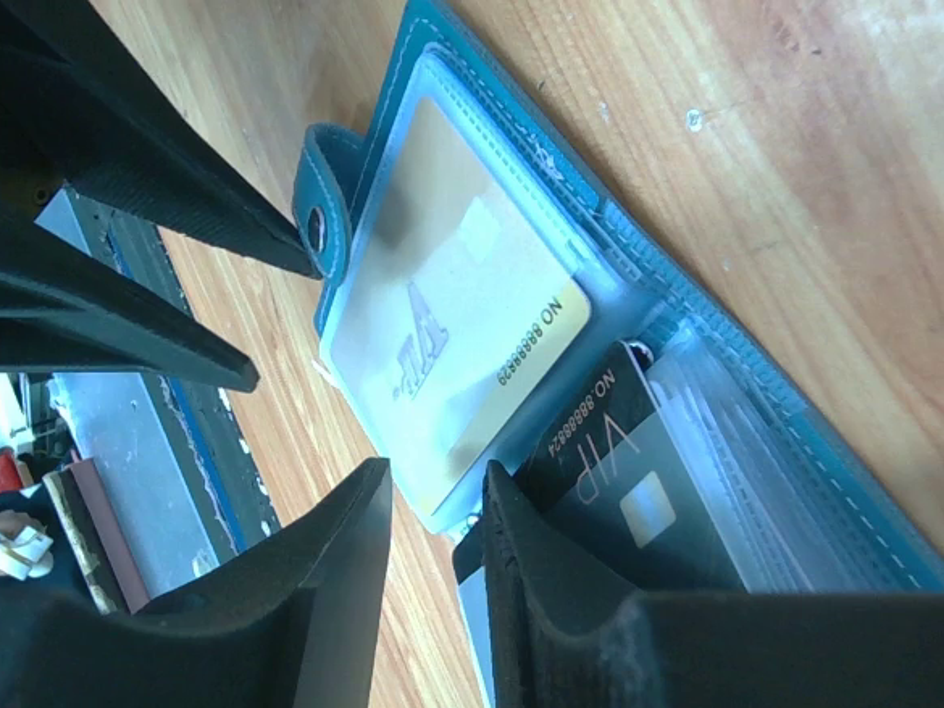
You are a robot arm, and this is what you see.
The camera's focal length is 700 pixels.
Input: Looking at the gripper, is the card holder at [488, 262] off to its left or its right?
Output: I'm going with right.
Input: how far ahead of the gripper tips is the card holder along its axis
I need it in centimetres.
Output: 1.7 centimetres from the fingertips.
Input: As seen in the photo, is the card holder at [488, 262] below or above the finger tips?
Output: The card holder at [488, 262] appears above the finger tips in the photo.
